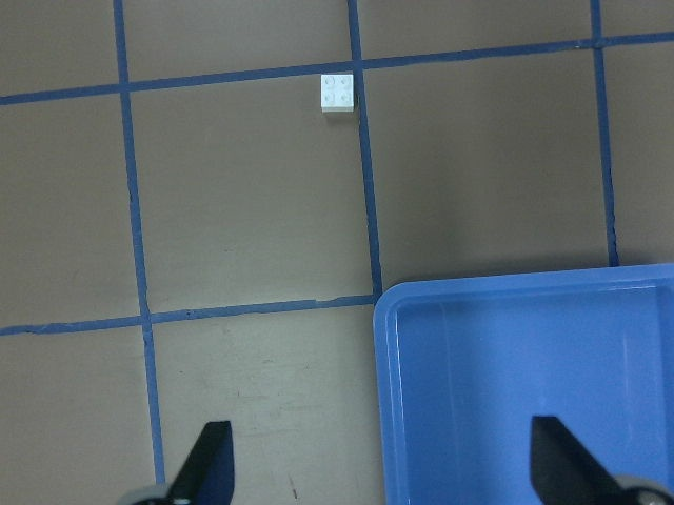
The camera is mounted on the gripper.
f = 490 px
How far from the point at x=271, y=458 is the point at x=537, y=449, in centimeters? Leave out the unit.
41.5
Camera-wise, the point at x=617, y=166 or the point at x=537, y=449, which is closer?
point at x=537, y=449
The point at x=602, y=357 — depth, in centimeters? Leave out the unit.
49.3
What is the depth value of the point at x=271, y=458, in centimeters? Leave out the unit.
50.4
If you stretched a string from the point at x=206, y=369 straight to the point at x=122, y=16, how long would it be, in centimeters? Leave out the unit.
37.5
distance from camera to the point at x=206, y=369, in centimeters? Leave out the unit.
50.4
